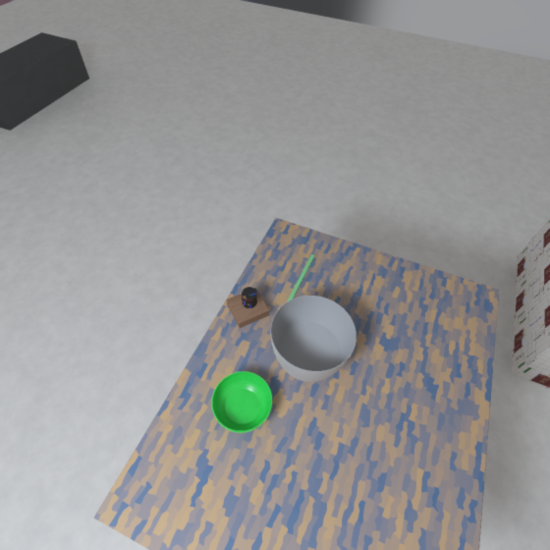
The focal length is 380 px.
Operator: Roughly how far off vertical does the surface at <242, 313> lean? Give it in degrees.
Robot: 89 degrees
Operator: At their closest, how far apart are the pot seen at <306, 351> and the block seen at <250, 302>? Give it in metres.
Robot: 0.052m
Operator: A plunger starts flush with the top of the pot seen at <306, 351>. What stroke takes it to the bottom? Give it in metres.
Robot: 0.091m
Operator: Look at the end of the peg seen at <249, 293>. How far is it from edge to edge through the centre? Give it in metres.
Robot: 0.037m
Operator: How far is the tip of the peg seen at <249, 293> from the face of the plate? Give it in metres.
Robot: 0.038m
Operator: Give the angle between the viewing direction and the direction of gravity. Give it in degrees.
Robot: 37 degrees
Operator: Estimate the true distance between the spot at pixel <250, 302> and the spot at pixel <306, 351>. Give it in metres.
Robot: 0.172m
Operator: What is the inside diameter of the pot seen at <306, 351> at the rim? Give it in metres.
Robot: 0.178m
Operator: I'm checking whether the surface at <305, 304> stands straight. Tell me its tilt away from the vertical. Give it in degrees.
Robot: 7 degrees
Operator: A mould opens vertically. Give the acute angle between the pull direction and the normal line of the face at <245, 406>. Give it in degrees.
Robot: 0 degrees
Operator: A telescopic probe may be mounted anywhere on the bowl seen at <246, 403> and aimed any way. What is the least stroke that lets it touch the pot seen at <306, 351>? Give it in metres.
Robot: 0.049m
